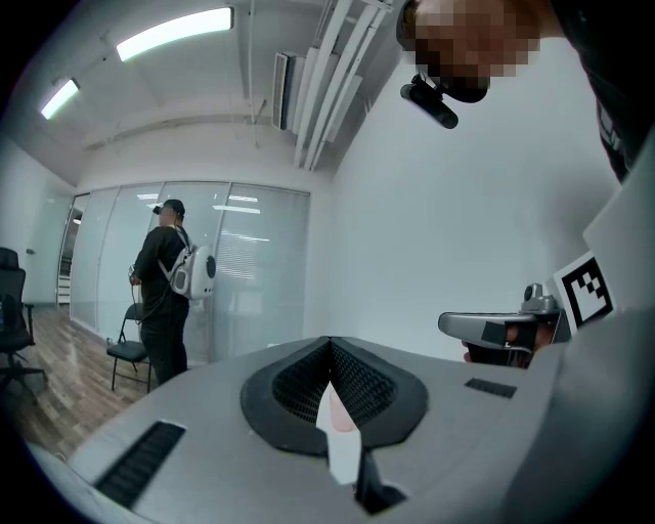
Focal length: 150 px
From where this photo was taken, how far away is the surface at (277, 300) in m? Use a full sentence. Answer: Measured from the camera, the surface at (277, 300) is 1.7 m away.
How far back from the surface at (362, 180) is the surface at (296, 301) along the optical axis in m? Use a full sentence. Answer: Taking the surface at (362, 180) as the reference, the surface at (296, 301) is farther away by 0.6 m.
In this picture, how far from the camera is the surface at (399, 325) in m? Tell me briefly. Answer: The surface at (399, 325) is at a depth of 0.7 m.
